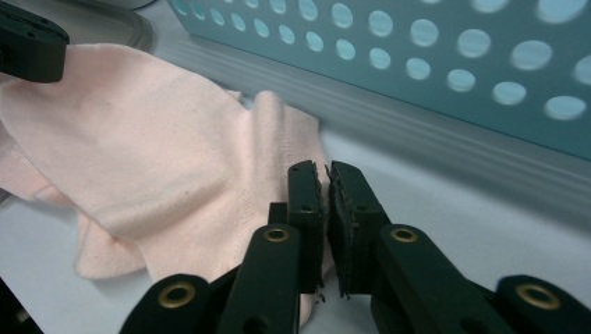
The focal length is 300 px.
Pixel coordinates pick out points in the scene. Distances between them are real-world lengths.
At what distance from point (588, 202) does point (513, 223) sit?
0.080ft

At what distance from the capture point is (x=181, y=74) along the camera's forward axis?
15.1cm

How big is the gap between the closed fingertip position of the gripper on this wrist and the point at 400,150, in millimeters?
38

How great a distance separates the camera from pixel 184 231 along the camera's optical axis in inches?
3.87

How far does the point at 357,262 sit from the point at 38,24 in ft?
0.568

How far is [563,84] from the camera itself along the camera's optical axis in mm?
85

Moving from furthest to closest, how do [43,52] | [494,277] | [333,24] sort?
[43,52] → [333,24] → [494,277]

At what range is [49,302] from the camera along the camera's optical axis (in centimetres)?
11.8

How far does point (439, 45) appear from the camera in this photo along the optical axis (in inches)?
3.81

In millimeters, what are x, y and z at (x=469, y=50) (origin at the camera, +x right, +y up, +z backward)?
(54, 36, -93)

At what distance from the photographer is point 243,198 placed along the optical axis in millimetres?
99

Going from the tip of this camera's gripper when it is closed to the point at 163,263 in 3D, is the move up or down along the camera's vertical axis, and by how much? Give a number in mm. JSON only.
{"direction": "down", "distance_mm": 22}

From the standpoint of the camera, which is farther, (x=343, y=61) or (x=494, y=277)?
(x=343, y=61)

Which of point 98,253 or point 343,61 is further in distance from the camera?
point 343,61

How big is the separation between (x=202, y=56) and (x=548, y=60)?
6.34 inches

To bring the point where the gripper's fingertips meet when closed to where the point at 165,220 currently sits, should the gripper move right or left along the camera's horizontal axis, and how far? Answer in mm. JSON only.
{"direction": "left", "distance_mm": 51}

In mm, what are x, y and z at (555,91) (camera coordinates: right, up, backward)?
(77, 22, -88)

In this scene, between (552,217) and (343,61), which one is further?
(343,61)

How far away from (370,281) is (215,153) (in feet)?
0.222

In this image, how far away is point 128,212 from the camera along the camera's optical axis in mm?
96

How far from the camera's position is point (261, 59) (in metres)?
0.166

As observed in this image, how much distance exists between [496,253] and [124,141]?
14.9 centimetres

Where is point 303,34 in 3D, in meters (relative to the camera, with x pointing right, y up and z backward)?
(0.004, 0.057, -0.129)

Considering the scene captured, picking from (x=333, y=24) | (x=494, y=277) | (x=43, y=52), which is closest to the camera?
(x=494, y=277)

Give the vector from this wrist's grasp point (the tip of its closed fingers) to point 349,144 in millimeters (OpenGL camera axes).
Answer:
(14, 18, -16)

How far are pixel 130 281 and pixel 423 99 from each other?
13.2cm

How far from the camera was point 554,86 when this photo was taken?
8.7 centimetres
